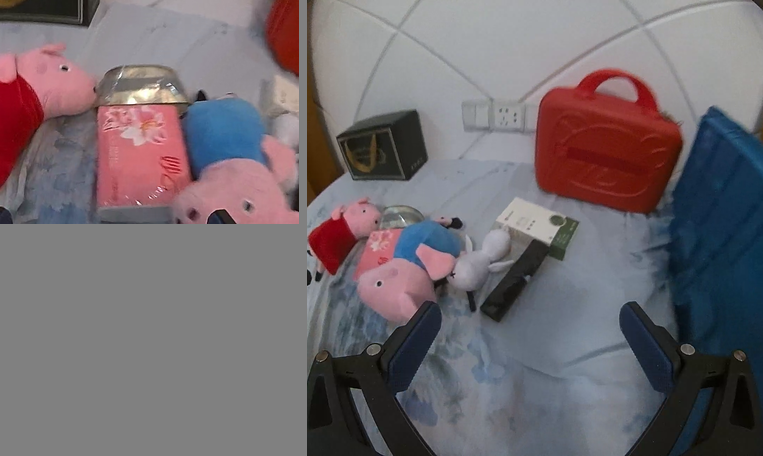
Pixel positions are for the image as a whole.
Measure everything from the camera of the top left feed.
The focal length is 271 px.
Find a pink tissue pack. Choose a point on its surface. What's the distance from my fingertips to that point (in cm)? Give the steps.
Where the fingertips would meet: pixel (109, 208), depth ≈ 13.1 cm
Pink tissue pack: pixel (139, 157), depth ≈ 24.1 cm
Forward = object depth − fingertip depth = 24.1 − 13.1 = 11.0 cm
Right of the fingertips ≈ 2.7 cm
Down from the fingertips ≈ -1.7 cm
Total distance = √(forward² + right² + down²) = √(11.0² + 2.7² + (-1.7)²) = 11.5 cm
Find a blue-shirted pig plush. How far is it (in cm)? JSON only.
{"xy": [234, 174], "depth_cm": 20.1}
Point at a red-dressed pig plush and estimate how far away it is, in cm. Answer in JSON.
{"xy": [4, 122], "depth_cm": 25.2}
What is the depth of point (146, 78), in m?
0.30
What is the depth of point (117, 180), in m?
0.23
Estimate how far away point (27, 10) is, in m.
0.44
